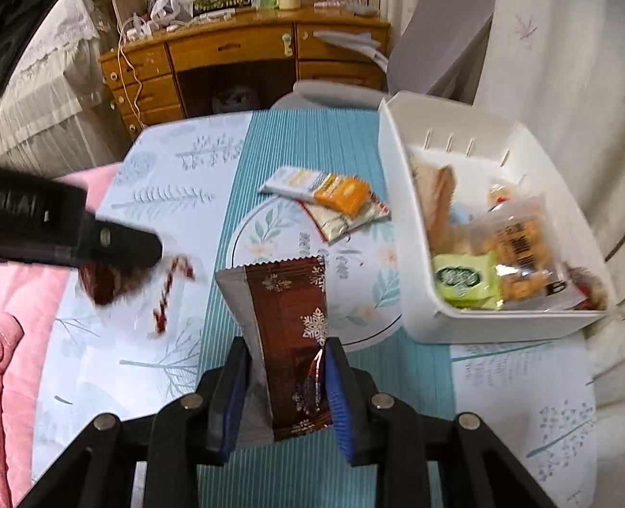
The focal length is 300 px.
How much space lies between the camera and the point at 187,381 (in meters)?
0.227

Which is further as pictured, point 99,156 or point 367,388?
point 99,156

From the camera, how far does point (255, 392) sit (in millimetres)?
111

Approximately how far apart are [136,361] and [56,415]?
0.424ft

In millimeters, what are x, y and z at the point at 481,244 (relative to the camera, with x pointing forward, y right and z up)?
(245, 160, 11)

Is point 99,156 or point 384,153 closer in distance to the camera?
point 384,153

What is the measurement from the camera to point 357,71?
3.255 ft

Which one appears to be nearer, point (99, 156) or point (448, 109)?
point (448, 109)

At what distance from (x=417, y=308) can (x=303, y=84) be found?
0.472 meters

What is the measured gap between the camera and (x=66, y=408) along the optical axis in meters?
0.193

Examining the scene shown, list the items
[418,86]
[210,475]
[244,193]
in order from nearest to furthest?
1. [210,475]
2. [244,193]
3. [418,86]

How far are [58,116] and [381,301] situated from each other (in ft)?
5.110

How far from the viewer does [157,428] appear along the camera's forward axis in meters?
0.061

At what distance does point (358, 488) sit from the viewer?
7.08 inches

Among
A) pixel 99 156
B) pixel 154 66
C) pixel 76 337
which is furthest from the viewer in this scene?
pixel 99 156

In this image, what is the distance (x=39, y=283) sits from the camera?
1.395 ft

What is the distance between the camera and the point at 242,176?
37.5cm

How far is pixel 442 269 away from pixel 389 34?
106.2 cm

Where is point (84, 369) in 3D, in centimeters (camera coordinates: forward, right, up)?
(22.1, -23.7, -12.0)

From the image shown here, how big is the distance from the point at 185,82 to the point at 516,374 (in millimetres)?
1438

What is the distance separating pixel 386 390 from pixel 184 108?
1.336m

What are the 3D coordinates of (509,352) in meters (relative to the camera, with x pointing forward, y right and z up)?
(0.244, 0.208, -0.098)

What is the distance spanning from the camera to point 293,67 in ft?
3.285
